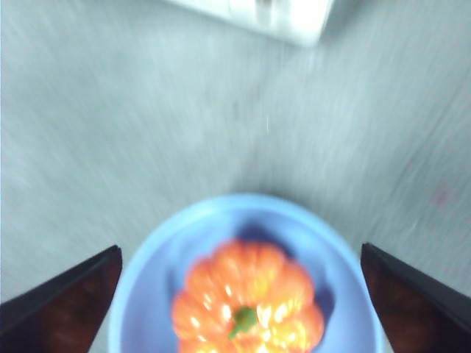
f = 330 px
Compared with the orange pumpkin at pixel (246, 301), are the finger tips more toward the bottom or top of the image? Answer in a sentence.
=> The finger tips are nearer the top of the image than the orange pumpkin at pixel (246, 301).
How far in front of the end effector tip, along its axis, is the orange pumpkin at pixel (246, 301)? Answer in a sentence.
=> Projected onto the approach axis, the distance from the fingertips to the orange pumpkin at pixel (246, 301) comes to 28 millimetres.
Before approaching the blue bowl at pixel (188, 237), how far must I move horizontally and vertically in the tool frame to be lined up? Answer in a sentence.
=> The in-plane displacement from the gripper axis to the blue bowl at pixel (188, 237) amounts to 32 millimetres to the left and 33 millimetres down.
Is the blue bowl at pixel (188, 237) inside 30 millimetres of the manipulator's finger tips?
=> no
